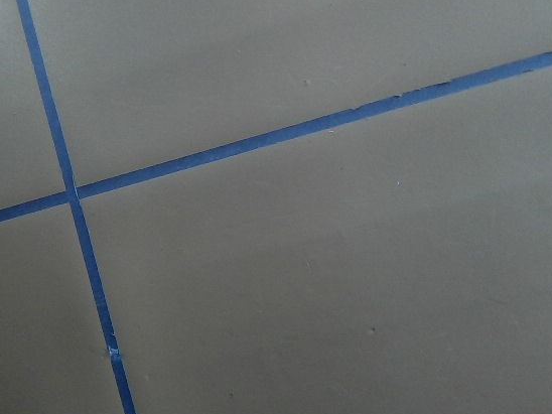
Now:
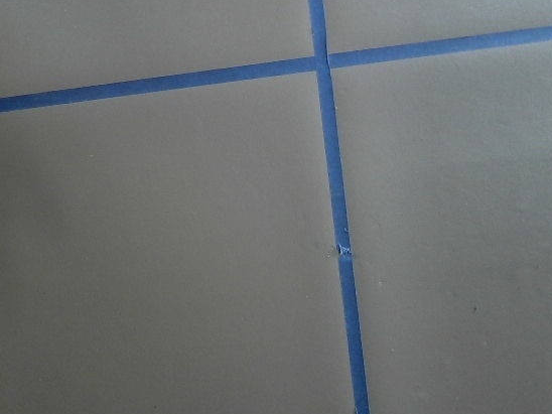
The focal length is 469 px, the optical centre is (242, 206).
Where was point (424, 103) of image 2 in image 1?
[159, 218]
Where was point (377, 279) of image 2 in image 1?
[144, 374]
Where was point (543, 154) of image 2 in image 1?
[268, 250]
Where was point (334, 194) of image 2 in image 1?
[99, 305]
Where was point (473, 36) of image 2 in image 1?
[191, 155]
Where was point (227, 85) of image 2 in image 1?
[3, 223]
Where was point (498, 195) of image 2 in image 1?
[234, 291]
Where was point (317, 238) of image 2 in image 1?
[91, 343]
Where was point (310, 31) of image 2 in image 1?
[59, 171]
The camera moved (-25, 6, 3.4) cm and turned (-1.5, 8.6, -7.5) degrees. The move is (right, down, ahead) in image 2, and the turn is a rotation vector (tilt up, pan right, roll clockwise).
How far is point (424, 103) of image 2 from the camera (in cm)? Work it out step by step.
Match in image 1: (159, 218)
Lens distortion: small
With the camera's turn undone = (159, 218) rotated by (1.5, -8.6, 7.5) degrees = (84, 190)
Shift in x = 84 - 424 = -340 px
Pixels from centre = 84 - 242 = -158 px
Depth = (focal length * move right - pixels from centre * move ahead) / shift = (469 * (-25) - (-158) * 3.4) / (-340) = (-11725 - (-537.2)) / (-340) = -11187.8 / (-340) = 32.9 cm
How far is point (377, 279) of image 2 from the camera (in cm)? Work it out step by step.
Match in image 1: (144, 374)
Lens distortion: small
With the camera's turn undone = (144, 374) rotated by (1.5, -8.6, 7.5) degrees = (47, 348)
Shift in x = 47 - 377 = -330 px
Pixels from centre = 47 - 242 = -195 px
Depth = (focal length * move right - pixels from centre * move ahead) / shift = (469 * (-25) - (-195) * 3.4) / (-330) = (-11725 - (-663)) / (-330) = -11062 / (-330) = 33.5 cm
